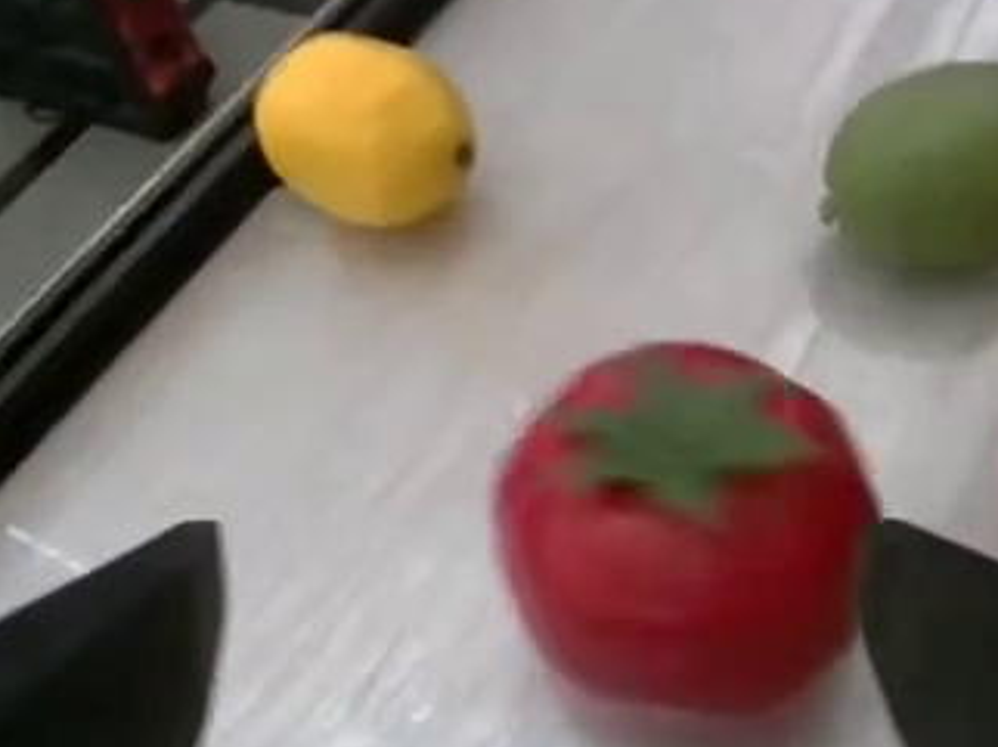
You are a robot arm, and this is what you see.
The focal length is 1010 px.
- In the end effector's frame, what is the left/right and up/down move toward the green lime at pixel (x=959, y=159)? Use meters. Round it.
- Shift 0.11 meters to the right and 0.03 meters up.
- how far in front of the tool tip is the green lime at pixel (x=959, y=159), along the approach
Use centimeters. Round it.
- I'd say 14 centimeters.
